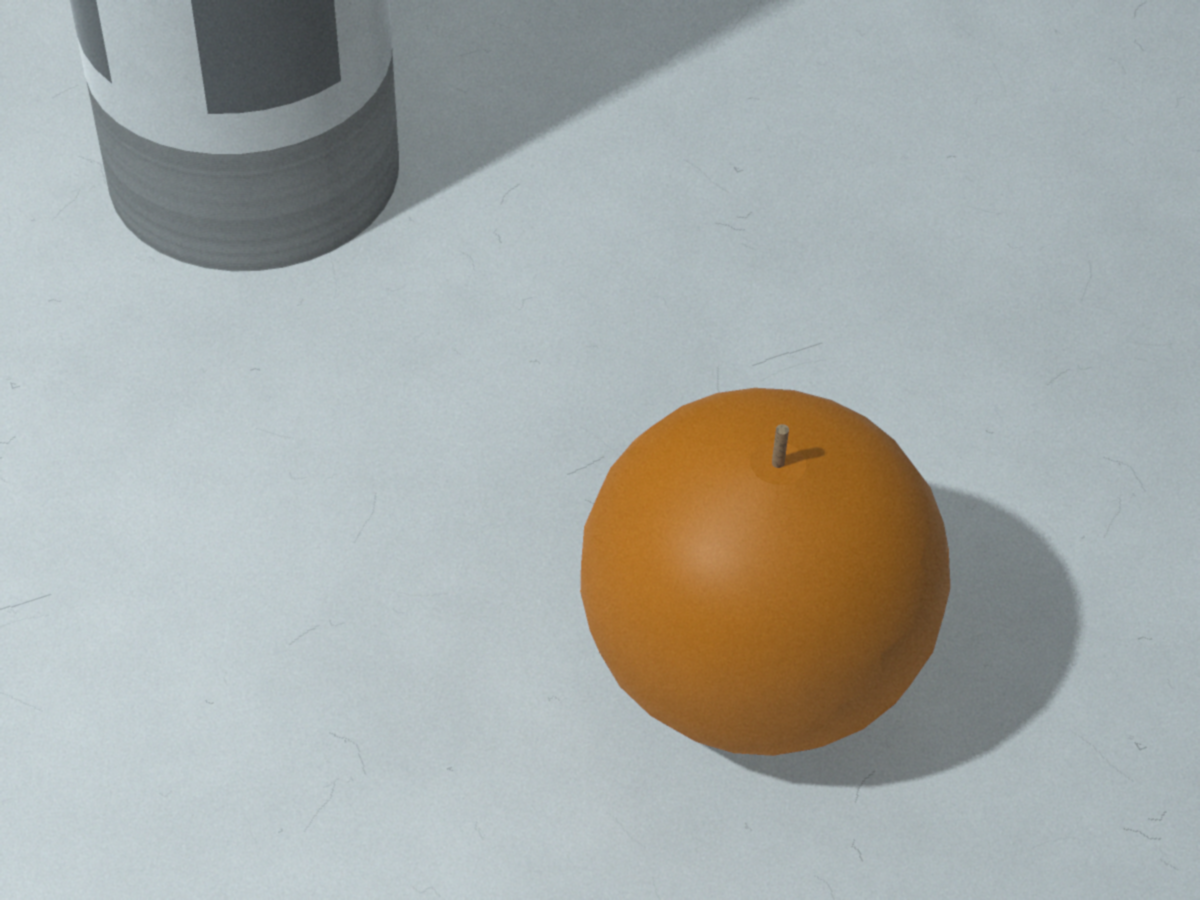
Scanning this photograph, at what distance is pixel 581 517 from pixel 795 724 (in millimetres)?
96

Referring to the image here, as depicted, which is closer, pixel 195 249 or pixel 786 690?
pixel 786 690

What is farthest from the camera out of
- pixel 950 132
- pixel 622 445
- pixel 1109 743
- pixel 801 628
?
pixel 950 132

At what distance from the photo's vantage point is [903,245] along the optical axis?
576mm

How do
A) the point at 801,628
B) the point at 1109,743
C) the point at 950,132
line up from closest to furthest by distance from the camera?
the point at 801,628, the point at 1109,743, the point at 950,132

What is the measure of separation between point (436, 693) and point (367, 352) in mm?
101

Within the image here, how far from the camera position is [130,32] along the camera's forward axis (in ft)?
1.676

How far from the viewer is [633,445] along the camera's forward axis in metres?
0.460

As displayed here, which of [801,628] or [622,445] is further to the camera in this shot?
[622,445]

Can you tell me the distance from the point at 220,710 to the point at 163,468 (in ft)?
0.228

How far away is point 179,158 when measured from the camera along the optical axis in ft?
1.762

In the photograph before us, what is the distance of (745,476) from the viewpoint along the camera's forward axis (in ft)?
1.429

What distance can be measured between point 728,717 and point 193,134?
0.646ft

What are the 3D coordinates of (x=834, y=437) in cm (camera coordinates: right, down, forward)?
(4.6, -0.2, 44.4)

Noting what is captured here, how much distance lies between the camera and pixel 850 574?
430 mm

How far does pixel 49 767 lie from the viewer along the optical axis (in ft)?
1.546

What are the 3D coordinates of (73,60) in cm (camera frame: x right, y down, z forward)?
(-14.4, -10.7, 61.4)

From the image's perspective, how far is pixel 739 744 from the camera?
0.449 meters

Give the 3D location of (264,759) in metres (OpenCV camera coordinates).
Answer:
(-0.071, 0.065, 0.474)

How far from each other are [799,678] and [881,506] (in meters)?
0.037

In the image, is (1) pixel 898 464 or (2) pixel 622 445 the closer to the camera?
(1) pixel 898 464

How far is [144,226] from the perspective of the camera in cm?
56.4

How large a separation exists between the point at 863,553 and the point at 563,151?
0.658ft
